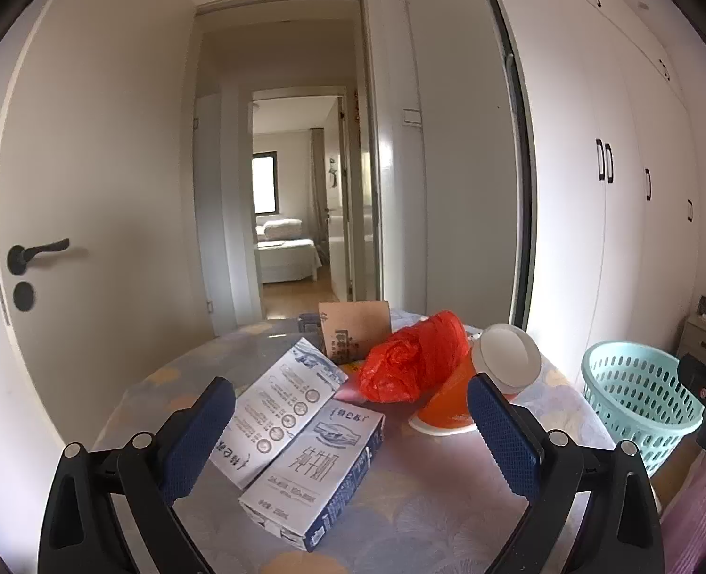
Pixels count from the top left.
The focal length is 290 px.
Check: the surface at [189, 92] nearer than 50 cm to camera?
no
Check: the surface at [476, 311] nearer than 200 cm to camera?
yes
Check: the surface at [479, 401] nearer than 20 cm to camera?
yes
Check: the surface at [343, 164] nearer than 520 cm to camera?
yes
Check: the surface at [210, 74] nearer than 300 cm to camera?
yes
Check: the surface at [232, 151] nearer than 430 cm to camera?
yes
